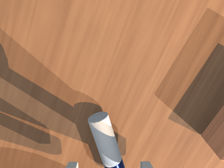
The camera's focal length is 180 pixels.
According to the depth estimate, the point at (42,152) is 0.14 m from the camera.
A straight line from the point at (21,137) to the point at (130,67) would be 0.10 m long.
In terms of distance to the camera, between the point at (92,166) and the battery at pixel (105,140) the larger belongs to the point at (92,166).
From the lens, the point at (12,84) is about 0.12 m away.
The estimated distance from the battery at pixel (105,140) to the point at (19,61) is 0.08 m.
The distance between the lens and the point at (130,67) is 0.12 m.
